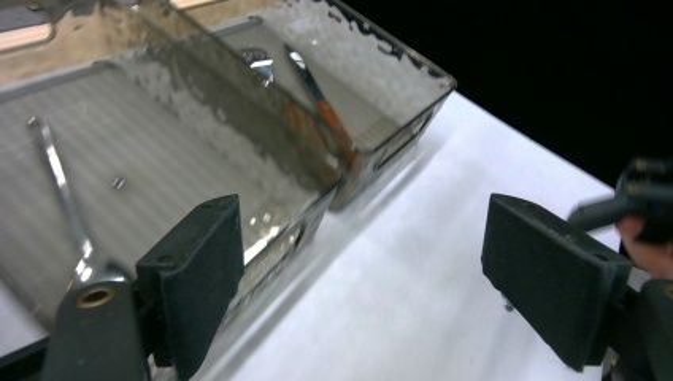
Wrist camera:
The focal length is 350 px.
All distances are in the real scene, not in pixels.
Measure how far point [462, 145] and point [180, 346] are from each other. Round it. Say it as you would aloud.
Thirty-eight centimetres
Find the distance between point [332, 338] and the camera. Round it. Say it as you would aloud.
Twenty-three centimetres
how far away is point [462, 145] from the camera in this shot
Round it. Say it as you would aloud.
Thirty-nine centimetres
